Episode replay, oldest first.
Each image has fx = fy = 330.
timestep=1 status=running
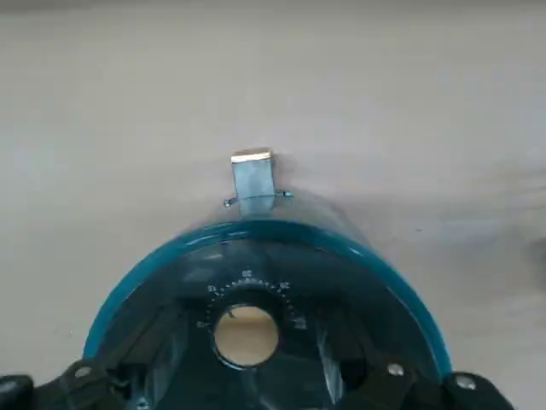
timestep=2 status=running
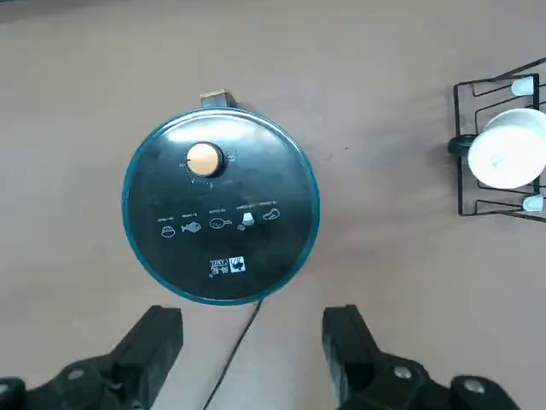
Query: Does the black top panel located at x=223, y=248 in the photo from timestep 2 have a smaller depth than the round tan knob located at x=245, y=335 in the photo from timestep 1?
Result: No
